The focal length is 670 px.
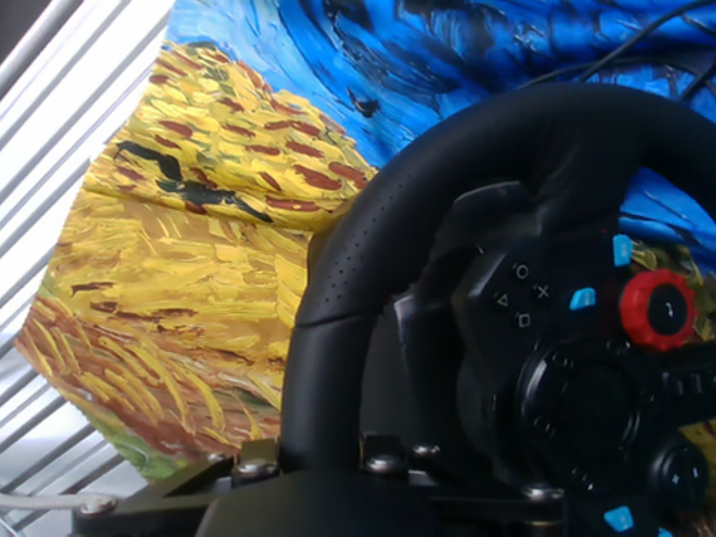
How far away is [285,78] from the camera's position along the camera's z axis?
1.684ft

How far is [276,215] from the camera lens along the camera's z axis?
1.698ft

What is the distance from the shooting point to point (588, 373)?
281 mm

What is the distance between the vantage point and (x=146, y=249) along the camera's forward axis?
1.957 ft

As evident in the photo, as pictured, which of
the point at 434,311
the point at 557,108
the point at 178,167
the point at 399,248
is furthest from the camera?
the point at 178,167

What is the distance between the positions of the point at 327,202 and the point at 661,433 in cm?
28.2

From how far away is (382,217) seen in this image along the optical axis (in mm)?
213

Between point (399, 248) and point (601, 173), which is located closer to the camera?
point (399, 248)

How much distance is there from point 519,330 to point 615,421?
0.057 meters

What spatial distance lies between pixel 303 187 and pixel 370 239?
29.9 cm

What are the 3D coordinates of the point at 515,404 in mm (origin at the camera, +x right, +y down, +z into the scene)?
(62, 54, 271)

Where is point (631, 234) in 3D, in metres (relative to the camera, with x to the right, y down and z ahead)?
(0.170, -0.021, 0.427)

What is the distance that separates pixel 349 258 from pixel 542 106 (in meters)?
0.103

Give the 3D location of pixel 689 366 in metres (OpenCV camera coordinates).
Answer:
(0.141, 0.042, 0.296)

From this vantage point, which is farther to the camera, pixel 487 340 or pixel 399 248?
pixel 487 340

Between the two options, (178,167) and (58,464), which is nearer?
(178,167)

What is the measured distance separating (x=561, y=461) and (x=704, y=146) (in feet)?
0.484

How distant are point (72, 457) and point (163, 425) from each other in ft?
0.399

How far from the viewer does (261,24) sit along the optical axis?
0.515 m

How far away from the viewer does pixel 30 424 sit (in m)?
0.679

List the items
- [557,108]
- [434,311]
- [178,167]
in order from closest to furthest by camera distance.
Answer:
[557,108]
[434,311]
[178,167]

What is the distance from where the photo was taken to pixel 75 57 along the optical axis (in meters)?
0.597

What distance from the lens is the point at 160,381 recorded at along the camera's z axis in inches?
24.03
